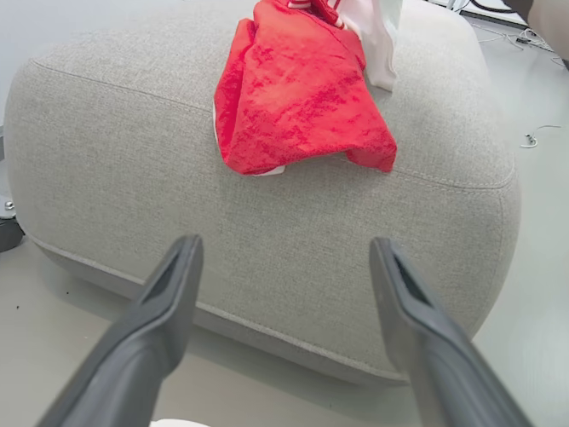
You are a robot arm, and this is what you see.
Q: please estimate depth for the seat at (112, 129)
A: ~39.3 cm
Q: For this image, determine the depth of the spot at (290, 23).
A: ~34.3 cm
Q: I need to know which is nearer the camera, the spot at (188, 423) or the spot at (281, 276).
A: the spot at (188, 423)
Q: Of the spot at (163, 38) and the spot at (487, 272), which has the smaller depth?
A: the spot at (487, 272)
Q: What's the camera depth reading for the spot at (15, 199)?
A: ~47.9 cm
